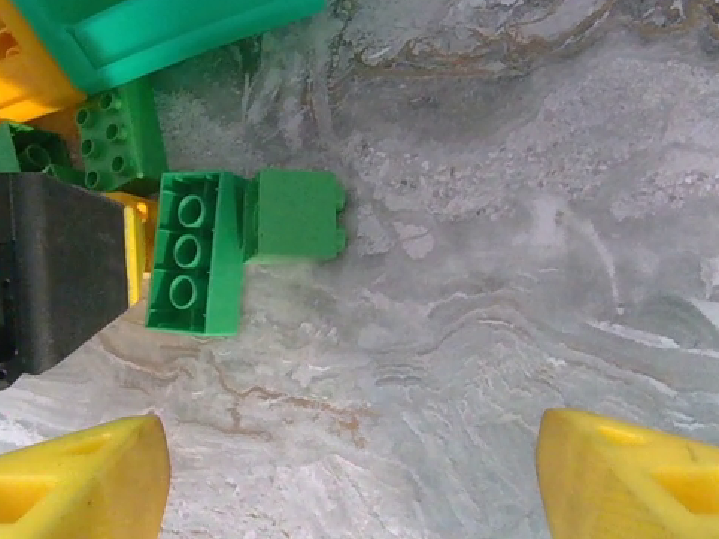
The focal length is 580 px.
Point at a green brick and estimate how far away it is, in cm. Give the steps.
Location: (121, 138)
Opposite edges: (114, 90), (128, 192)
Span in the image = √((128 - 114)² + (192 - 90)²) = 103 px
Actual span ≈ 4.7 cm
Depth = focal length × actual span / span in the image = 580 × 4.7 / 103 = 26.5 cm
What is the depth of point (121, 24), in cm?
23.5
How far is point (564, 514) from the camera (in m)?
0.083
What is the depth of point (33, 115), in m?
0.276
